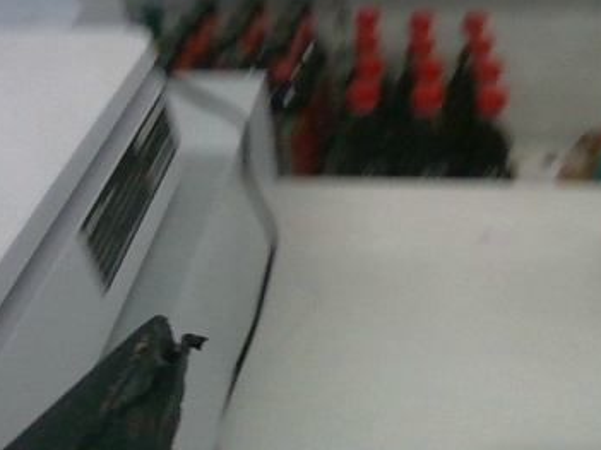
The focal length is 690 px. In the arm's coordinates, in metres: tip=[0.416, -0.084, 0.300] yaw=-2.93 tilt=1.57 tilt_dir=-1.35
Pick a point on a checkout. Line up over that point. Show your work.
Checkout: pixel (511, 317)
Spot straight below the gripper: below the picture
Gap right in the picture: about 0.080 m
Gap up in the picture: about 0.265 m
Picture right, in the arm's axes = (cos(yaw), sin(yaw)) = (cos(-2.93), sin(-2.93)) = (-0.978, -0.210)
Picture up, in the arm's axes = (-sin(yaw), cos(yaw)) = (0.210, -0.978)
Move = gap right * picture right + gap up * picture up = 0.080 * (-0.978, -0.210) + 0.265 * (0.210, -0.978) = (-0.023, -0.276) m
New position = tip + move = (0.416, -0.084) + (-0.023, -0.276) = (0.393, -0.360) m
Length of the move = sqrt((-0.023)^2 + (-0.276)^2) = 0.277 m
Lined up to begin with (within 0.02 m)? 0.277 >= 0.02, so no
